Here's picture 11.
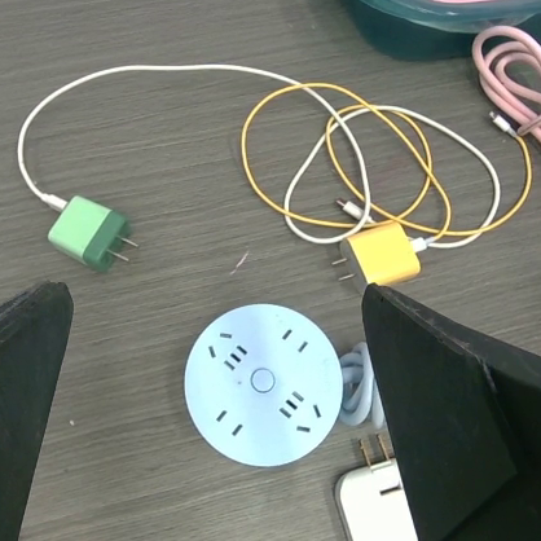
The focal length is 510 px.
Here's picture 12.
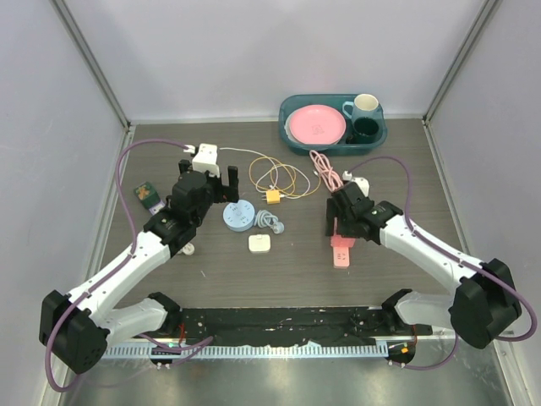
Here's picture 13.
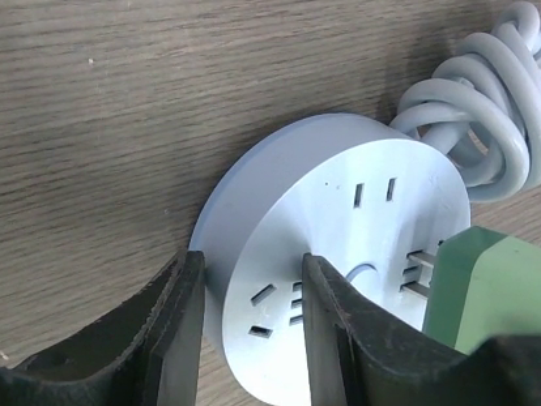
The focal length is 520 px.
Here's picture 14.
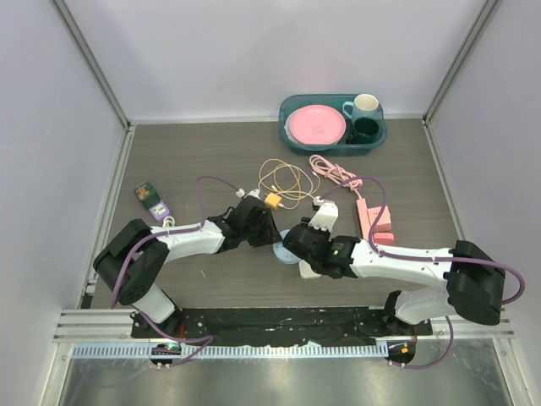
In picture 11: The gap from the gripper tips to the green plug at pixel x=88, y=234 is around 23.1 cm.
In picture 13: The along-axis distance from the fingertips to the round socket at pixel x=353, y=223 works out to 1.3 cm.
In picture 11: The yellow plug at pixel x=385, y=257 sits 35.9 cm from the camera.
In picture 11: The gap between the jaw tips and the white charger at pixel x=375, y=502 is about 23.6 cm.
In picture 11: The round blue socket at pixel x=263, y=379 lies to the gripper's right.
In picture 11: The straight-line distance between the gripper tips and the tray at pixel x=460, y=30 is 37.5 cm.
